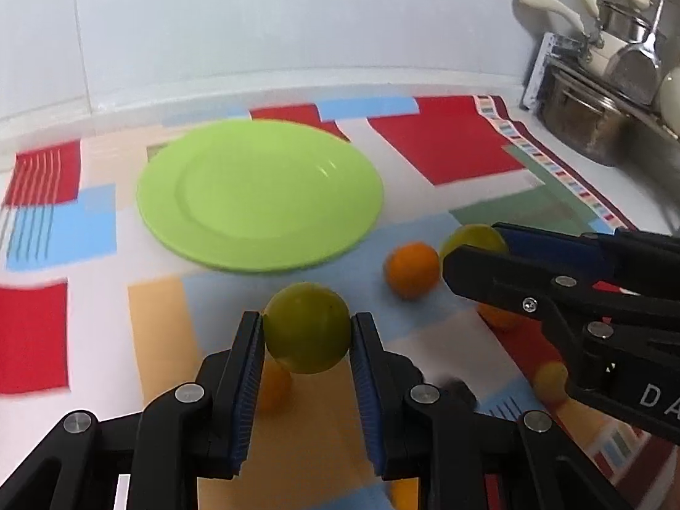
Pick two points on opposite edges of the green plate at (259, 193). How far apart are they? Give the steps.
True span ≈ 21.6 cm
Opposite edges: (136, 195), (383, 195)
Apparent span = 383 − 136 = 247 px
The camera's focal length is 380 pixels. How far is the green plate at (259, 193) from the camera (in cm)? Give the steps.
Distance = focal length × true span ÷ apparent span = 380 × 21.6 ÷ 247 = 33.2 cm
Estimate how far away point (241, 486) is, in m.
0.16
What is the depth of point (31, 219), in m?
0.29
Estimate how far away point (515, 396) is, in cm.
21.1
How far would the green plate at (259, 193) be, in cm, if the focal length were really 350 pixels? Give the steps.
Distance = focal length × true span ÷ apparent span = 350 × 21.6 ÷ 247 = 30.6 cm
